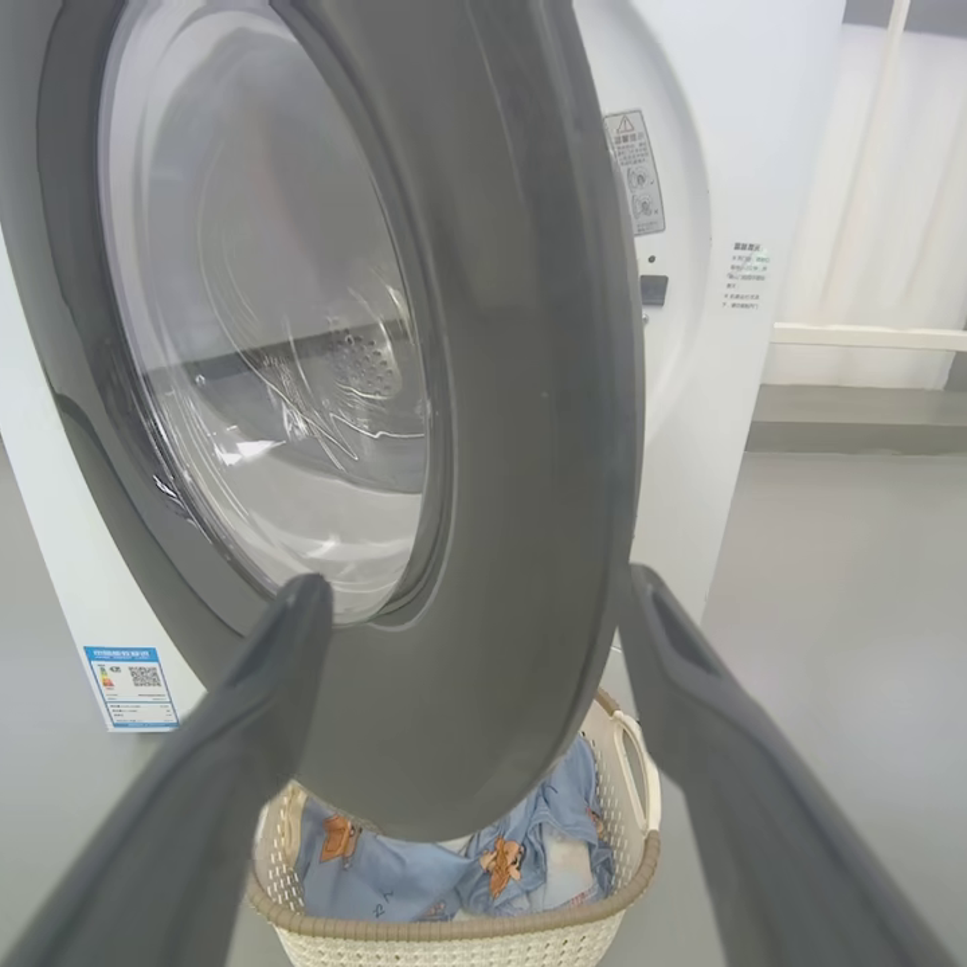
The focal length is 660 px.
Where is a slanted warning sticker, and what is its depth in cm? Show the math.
Pixel: (626, 125)
Edges: (621, 113), (653, 232)
Size in the image = √((653 − 621)² + (232 − 113)²) = 123 px
Actual size ≈ 8.0 cm
Depth = focal length × actual size ÷ size in the image = 660 × 8.0 ÷ 123 = 42.9 cm
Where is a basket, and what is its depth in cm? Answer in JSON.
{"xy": [566, 935], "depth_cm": 41.3}
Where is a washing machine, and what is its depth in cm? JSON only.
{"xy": [422, 273], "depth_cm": 14.6}
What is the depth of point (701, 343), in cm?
49.5
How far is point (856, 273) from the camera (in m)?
1.398
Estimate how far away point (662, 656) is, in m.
0.082
